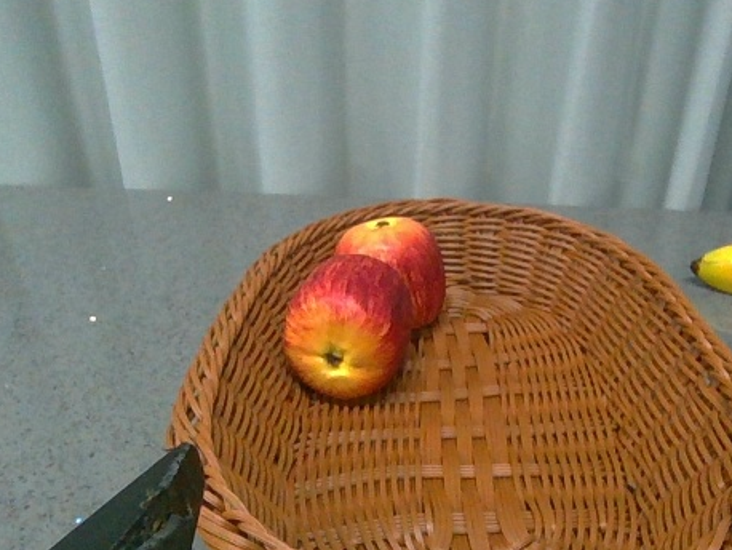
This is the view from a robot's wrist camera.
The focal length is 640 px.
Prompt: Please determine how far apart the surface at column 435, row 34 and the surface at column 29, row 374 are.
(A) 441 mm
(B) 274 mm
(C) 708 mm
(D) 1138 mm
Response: (A)

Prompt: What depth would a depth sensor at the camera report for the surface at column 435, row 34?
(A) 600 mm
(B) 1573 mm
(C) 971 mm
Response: (A)

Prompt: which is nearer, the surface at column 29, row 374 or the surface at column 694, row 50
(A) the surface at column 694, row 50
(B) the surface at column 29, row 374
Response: (B)

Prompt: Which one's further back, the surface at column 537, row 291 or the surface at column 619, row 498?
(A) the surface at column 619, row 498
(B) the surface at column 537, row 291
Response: (B)

